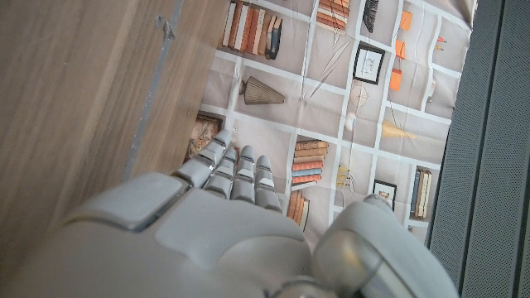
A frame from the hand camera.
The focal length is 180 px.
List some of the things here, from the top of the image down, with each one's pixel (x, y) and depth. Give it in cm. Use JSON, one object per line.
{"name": "bookshelf print fabric sheet", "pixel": [397, 127], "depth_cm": 63.4}
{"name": "gray perforated metal panel", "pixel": [450, 224], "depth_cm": 111.5}

